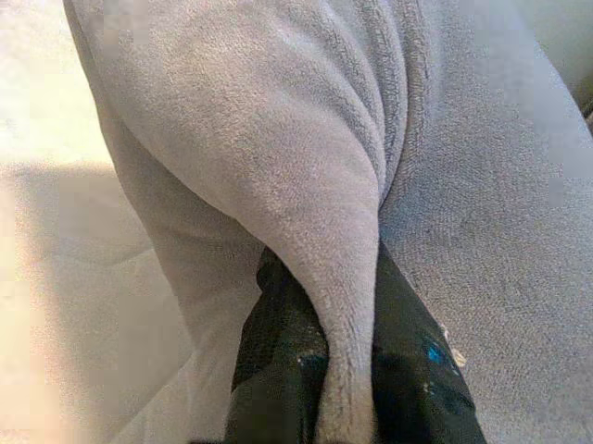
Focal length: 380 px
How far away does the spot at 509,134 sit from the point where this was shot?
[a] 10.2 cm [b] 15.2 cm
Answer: [a]
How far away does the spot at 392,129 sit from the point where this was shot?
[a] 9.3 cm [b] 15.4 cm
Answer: [a]
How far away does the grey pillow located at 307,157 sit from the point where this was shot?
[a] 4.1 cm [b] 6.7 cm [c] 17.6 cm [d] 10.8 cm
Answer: [b]
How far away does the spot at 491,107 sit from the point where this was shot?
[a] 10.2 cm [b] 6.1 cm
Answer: [a]
